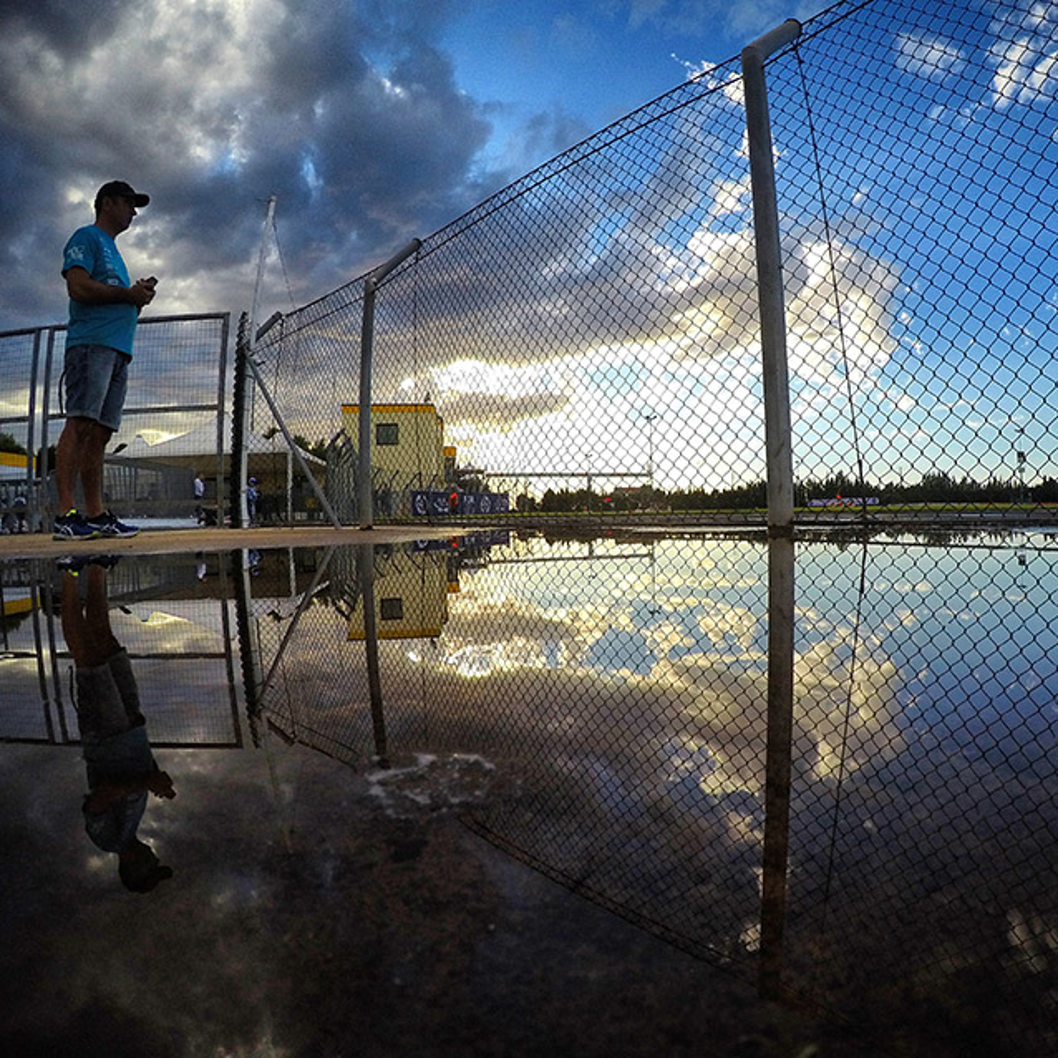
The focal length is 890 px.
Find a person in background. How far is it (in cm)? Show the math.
Position in the image: (97, 357)
Opposite edges: (80, 536), (113, 181)
Apparent size = sqrt((113 - 80)^2 + (536 - 181)^2) = 357 px
Actual size: about 176.2 cm
Depth = focal length * actual size / apparent size = 890 * 176.2 / 357 = 439.3 cm
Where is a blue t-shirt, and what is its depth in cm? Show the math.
Position in the image: (105, 272)
Opposite edges: (88, 224), (110, 347)
Apparent size = sqrt((110 - 88)^2 + (347 - 224)^2) = 125 px
Actual size: about 61.6 cm
Depth = focal length * actual size / apparent size = 890 * 61.6 / 125 = 438.6 cm
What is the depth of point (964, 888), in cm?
138.9
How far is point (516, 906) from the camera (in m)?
1.370
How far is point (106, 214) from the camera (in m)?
4.309
